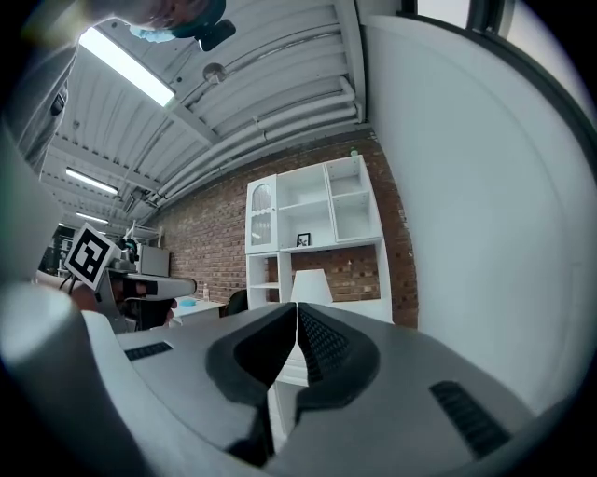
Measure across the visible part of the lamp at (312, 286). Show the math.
Real span ≈ 17.8 cm
Edges: (293, 286), (328, 286)
Span in pixels = 328 − 293 = 35 px
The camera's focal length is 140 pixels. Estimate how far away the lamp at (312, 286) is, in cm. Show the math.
Depth = focal length × real span / span in pixels = 140 × 17.8 / 35 = 71.2 cm
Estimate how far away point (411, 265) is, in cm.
93.9
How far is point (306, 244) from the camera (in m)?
1.153
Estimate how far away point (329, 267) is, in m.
1.151
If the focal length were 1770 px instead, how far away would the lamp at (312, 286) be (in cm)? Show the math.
Depth = focal length × real span / span in pixels = 1770 × 17.8 / 35 = 900.2 cm
